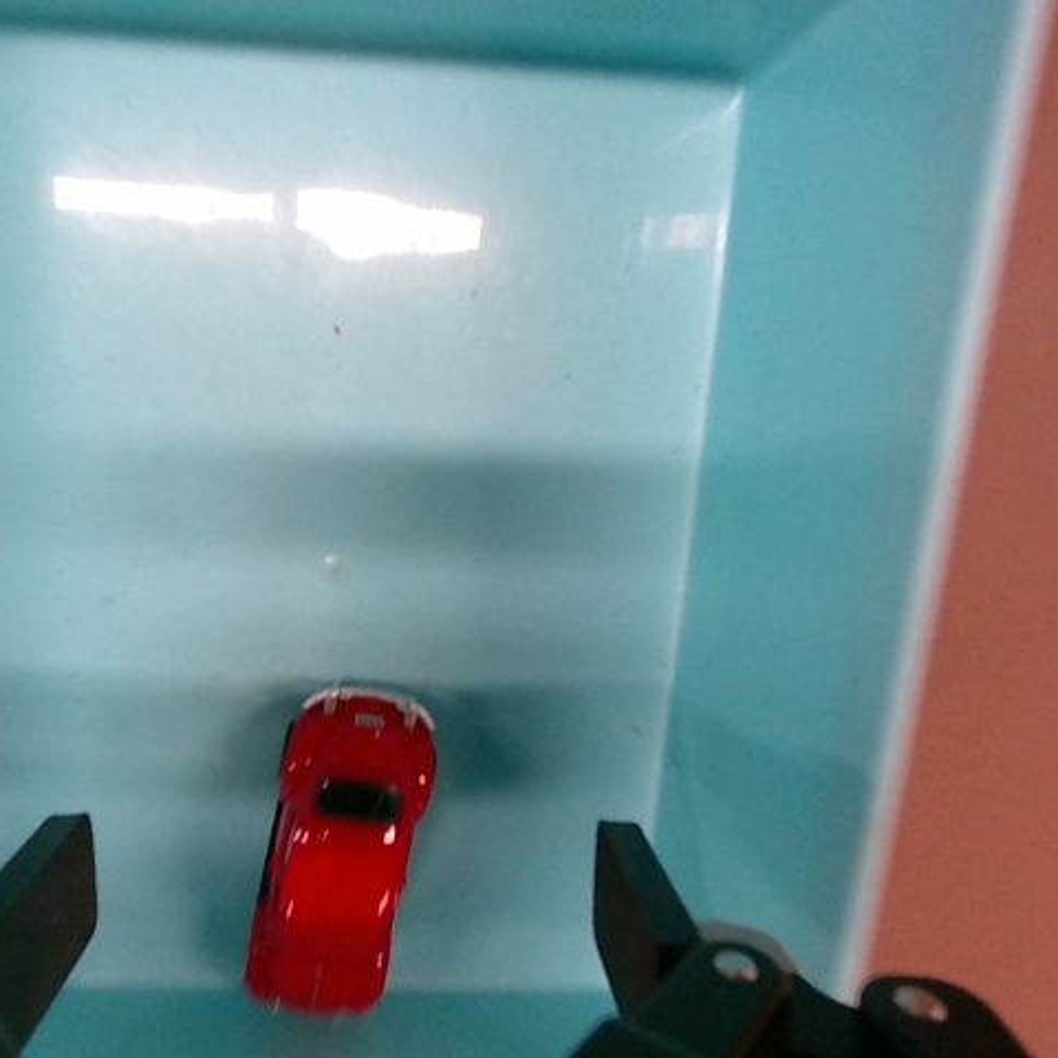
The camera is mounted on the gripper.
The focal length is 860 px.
Should the box at pixel 186,364 go down or up in the frame in order to reach the toy?
Answer: down
Is the toy over 0.6 inches wide? Yes or no?
Answer: Yes.
The toy is the target. Which way does the box at pixel 186,364 have to move in the image to reach it, right or left?
Answer: right
